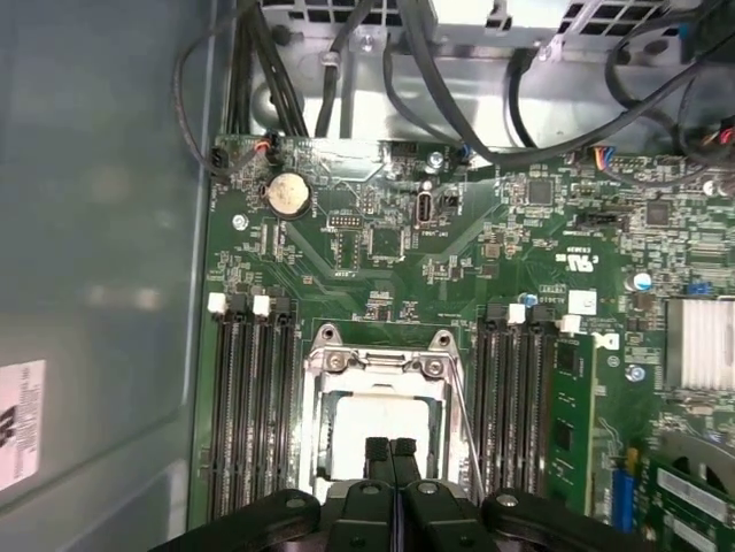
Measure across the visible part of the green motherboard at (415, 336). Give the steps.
True span ≈ 22.5 cm
Endpoints: (201, 330), (667, 345)
Span in pixels = √((667 - 201)² + (345 - 330)²) = 466 px
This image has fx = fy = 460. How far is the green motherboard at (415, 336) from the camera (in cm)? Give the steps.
Depth = focal length × true span / span in pixels = 460 × 22.5 / 466 = 22.2 cm
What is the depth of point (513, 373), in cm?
21.5
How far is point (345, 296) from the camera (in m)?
0.221
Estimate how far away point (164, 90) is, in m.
0.177
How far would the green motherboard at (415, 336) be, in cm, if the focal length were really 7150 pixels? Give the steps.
Depth = focal length × true span / span in pixels = 7150 × 22.5 / 466 = 345.2 cm
